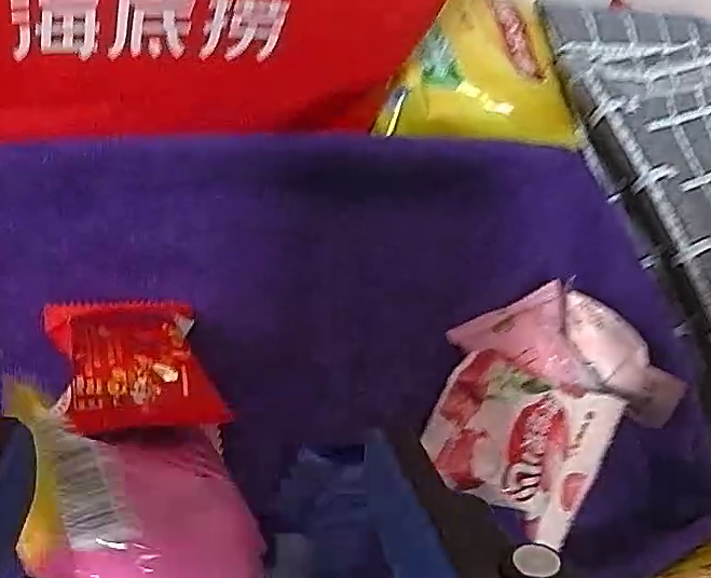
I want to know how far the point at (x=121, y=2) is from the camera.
7.4 inches
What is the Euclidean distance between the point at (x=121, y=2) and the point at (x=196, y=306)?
4.6 inches
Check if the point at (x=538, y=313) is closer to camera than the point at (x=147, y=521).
nope
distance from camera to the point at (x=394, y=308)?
11.2 inches
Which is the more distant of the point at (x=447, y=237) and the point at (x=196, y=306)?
the point at (x=447, y=237)
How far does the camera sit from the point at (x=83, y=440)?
6.0 inches
